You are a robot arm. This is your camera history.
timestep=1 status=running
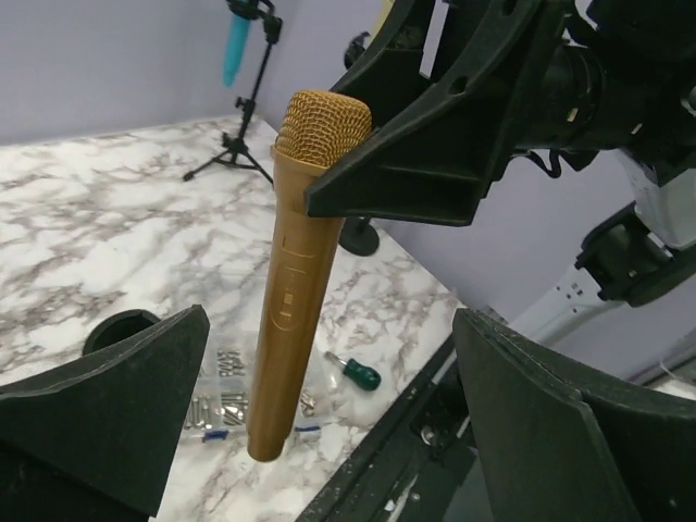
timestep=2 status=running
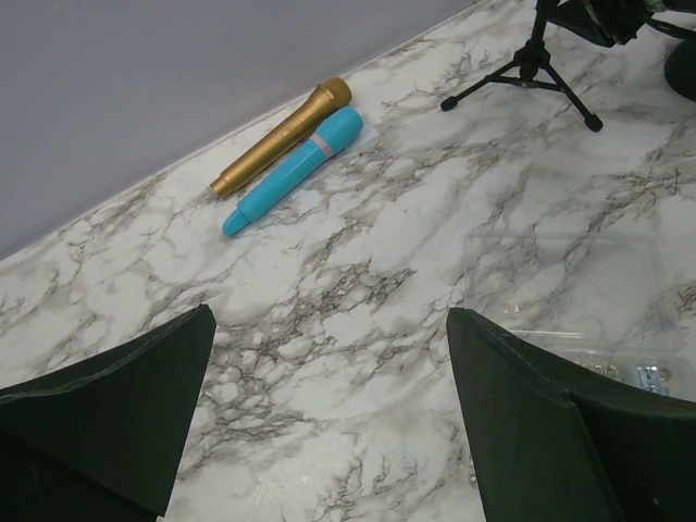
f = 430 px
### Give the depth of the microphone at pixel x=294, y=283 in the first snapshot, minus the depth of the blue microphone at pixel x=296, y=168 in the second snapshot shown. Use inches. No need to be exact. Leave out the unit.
-13

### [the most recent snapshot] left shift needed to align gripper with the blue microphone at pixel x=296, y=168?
yep

